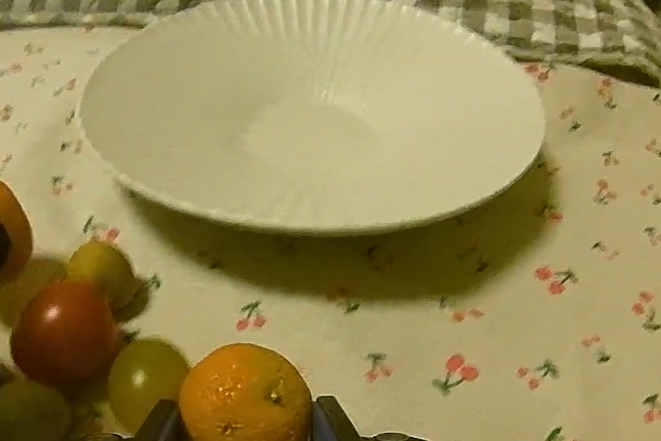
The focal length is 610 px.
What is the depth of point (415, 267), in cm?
23.5
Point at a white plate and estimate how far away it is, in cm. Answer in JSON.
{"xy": [277, 113], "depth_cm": 31.0}
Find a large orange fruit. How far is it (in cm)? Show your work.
Location: (245, 403)
Opposite edges: (180, 410), (311, 410)
Apparent span = 311 - 180 = 131 px
Actual span ≈ 2.9 cm
Depth = focal length × actual span / apparent span = 610 × 2.9 / 131 = 13.5 cm
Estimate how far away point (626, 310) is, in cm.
21.3
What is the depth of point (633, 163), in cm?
28.0
